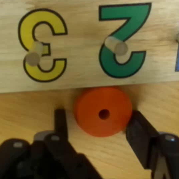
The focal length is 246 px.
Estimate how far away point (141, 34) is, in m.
0.136
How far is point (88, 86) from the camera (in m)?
0.147
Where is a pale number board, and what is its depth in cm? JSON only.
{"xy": [76, 47], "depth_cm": 13.8}
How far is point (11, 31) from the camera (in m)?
0.134
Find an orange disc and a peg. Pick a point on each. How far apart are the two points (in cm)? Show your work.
Orange disc: at (103, 102), depth ≈ 15.3 cm
Peg: at (33, 57), depth ≈ 10.9 cm
Gap across the image ≈ 4.5 cm
Depth gap = 15.3 − 10.9 = 4.4 cm
Distance = √(gap across the image² + depth gap²) = √(4.5² + 4.4²) = 6.3 cm
